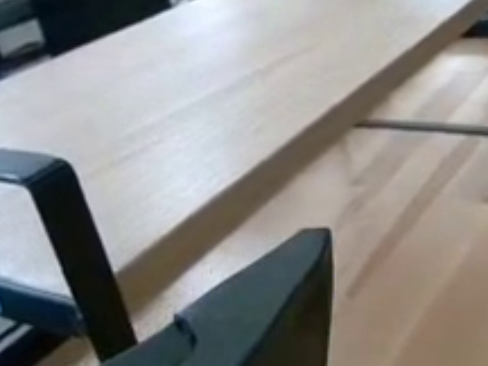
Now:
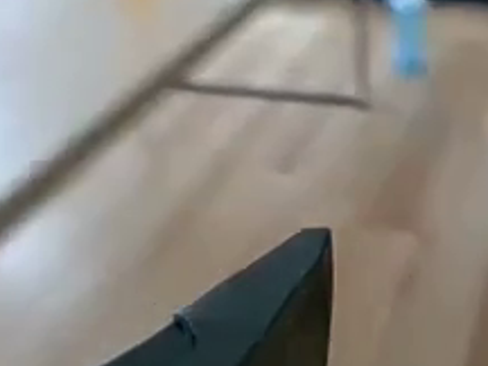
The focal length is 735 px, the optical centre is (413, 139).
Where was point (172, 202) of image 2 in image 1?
[377, 229]
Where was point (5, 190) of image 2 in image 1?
[240, 172]
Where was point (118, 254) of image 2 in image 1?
hidden
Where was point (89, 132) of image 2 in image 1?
[314, 124]
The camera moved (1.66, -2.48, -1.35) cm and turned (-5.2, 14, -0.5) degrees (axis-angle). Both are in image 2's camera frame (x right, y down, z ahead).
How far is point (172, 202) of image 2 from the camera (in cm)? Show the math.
Match in image 1: (377, 229)
Lens distortion: small
Without the rotation = (377, 229) rotated by (5.2, -14, 0.5) degrees = (191, 163)
Parallax in y = 163 − 202 = -39 px
Pixels from centre = 163 − 139 = 24 px
Depth = (focal length × move down − pixels from centre × move ahead) ÷ parallax = (735 × (-2.48) − 24 × (-1.35)) ÷ (-39) = (-1822.8 − (-32.4)) ÷ (-39) = -1790.4 ÷ (-39) = 45.9 cm
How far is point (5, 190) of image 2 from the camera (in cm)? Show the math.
Match in image 1: (240, 172)
Lens distortion: small
Without the rotation = (240, 172) rotated by (5.2, -14, 0.5) degrees = (34, 102)
Parallax in y = 102 − 190 = -88 px
Pixels from centre = 102 − 139 = -37 px
Depth = (focal length × move down − pixels from centre × move ahead) ÷ parallax = (735 × (-2.48) − (-37) × (-1.35)) ÷ (-88) = (-1822.8 − 49.95) ÷ (-88) = -1872.75 ÷ (-88) = 21.3 cm
